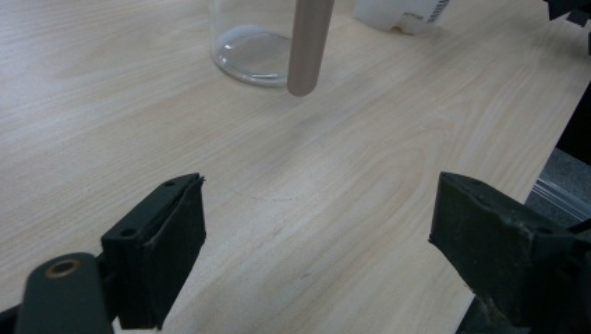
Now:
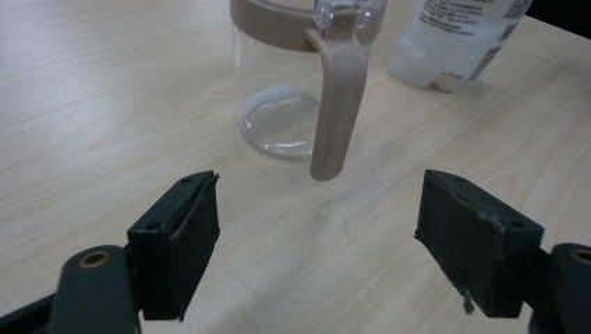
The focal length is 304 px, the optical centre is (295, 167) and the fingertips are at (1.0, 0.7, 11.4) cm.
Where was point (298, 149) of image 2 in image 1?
[273, 78]
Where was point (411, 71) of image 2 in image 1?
[376, 13]
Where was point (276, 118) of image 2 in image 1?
[250, 51]
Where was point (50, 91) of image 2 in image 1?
[2, 24]
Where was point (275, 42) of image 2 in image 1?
out of view
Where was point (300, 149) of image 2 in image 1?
[275, 78]
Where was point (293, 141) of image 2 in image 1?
[267, 72]
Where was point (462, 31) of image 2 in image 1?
out of view
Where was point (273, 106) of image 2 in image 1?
[247, 40]
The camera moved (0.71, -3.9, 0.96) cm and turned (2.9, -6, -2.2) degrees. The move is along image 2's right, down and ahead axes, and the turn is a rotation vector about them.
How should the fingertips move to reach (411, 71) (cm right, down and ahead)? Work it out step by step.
Same point in image 1: (376, 13)
Lens distortion: small
Without the rotation = (376, 13) rotated by (-2.9, 6, 2.2) degrees = (414, 31)
Shift in y = 31 - 71 = -40 px
Pixels from centre = 31 - 167 = -136 px
Depth = (focal length * move down - pixels from centre * move ahead) / shift = (304 * (-3.9) - (-136) * 0.96) / (-40) = (-1185.6 - (-130.56)) / (-40) = -1055.04 / (-40) = 26.4 cm
Right of the camera = (x - centre x) * depth / focal length = (411 - 295) * 26.4 / 304 = 10.1 cm
Down from the camera = (y - centre y) * depth / focal length = (71 - 167) * 26.4 / 304 = -8.3 cm
From the fingertips = (right, down, depth) - fingertips = (10.1, -8.3, 26.4) - (1.0, 0.7, 11.4) = (9.1, -9.0, 15.0) cm
Between the fingers? no
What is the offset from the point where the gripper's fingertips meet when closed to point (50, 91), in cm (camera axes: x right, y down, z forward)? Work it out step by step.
Same point in image 1: (2, 24)
Lens distortion: small
Without the rotation = (2, 24) rotated by (-2.9, 6, 2.2) degrees = (68, 44)
Shift in y = 44 - 91 = -47 px
Pixels from centre = 44 - 167 = -123 px
Depth = (focal length * move down - pixels from centre * move ahead) / shift = (304 * (-3.9) - (-123) * 0.96) / (-47) = (-1185.6 - (-118.08)) / (-47) = -1067.52 / (-47) = 22.7 cm
Right of the camera ≈ -18.5 cm
Down from the camera ≈ -5.8 cm
From the fingertips = (right, down, depth) - fingertips = (-18.5, -5.8, 22.7) - (1.0, 0.7, 11.4) = (-19.5, -6.5, 11.3) cm
Between the fingers? no
